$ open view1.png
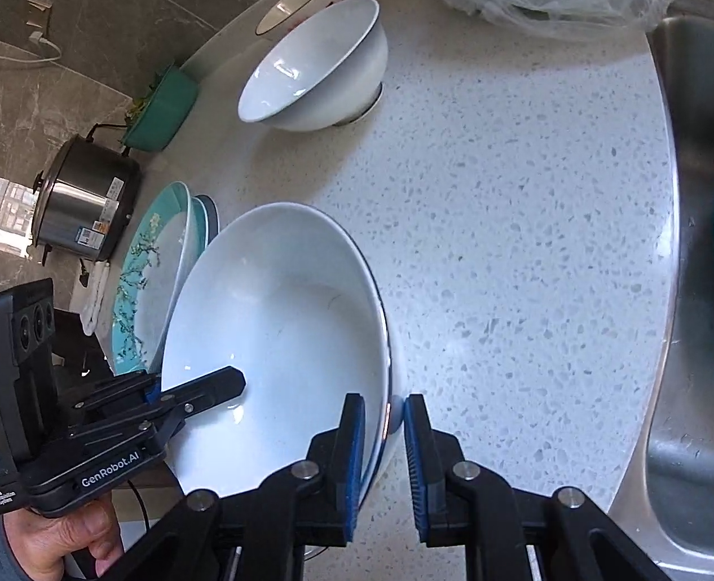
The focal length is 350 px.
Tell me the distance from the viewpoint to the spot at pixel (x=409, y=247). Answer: ~0.162 metres
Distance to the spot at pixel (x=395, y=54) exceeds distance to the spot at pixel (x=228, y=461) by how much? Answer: ~0.054 metres
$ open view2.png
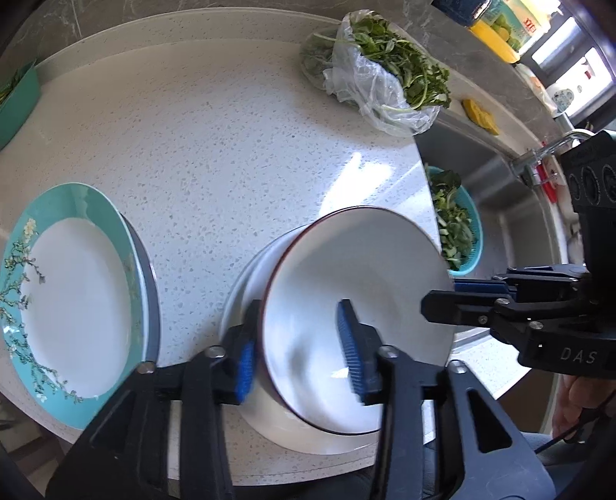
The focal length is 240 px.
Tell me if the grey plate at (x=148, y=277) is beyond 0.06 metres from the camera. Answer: yes
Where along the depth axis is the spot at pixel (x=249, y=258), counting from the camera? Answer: ~0.179 metres
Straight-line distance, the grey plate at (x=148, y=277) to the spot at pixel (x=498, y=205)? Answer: ~0.917 metres
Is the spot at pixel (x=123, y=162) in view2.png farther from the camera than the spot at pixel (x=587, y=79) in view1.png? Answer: yes
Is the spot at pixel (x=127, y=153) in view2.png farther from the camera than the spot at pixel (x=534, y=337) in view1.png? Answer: yes
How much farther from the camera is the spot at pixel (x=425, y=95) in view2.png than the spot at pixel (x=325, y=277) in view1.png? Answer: 0.052 metres
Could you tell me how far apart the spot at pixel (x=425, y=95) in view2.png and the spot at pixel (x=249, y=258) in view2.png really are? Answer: ~0.267 metres
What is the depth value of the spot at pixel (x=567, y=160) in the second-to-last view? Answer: ~0.124 metres
